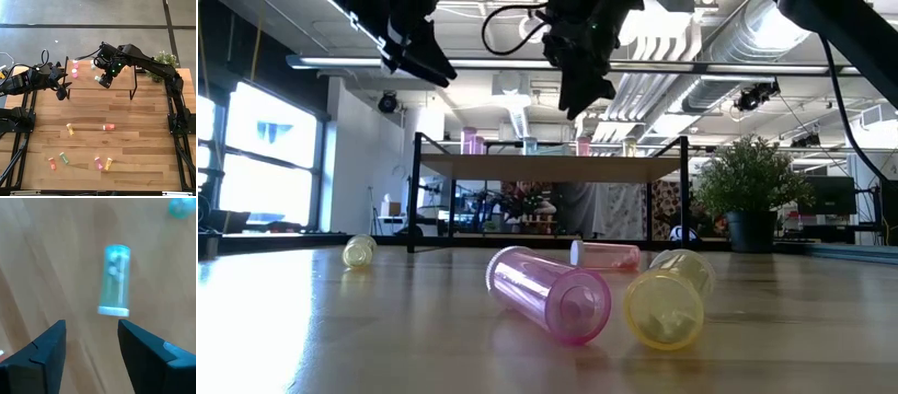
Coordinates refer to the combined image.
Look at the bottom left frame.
Q: How far away is the translucent green plastic bottle @ (114, 280) from the hand's fingertips? No need to be exact.
A: 8 centimetres
